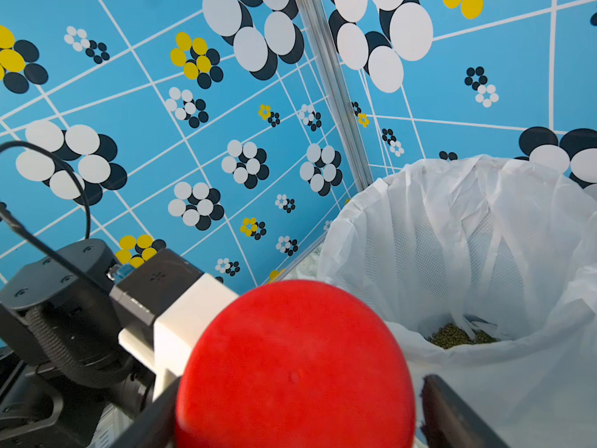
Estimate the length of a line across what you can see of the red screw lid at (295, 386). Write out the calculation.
Physical span ≈ 6.0 cm
Edge pixels: (179, 386), (412, 386)
Span in the image = 412 - 179 = 233 px
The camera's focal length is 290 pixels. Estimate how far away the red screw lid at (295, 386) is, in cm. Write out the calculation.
Distance from the camera = focal length · physical span / span in the image = 290 · 6.0 / 233 = 7.5 cm
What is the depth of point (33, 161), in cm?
46.4
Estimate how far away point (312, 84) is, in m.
0.701
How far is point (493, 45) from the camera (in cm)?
45.0
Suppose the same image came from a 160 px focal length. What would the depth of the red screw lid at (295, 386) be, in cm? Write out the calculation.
Distance from the camera = focal length · physical span / span in the image = 160 · 6.0 / 233 = 4.1 cm
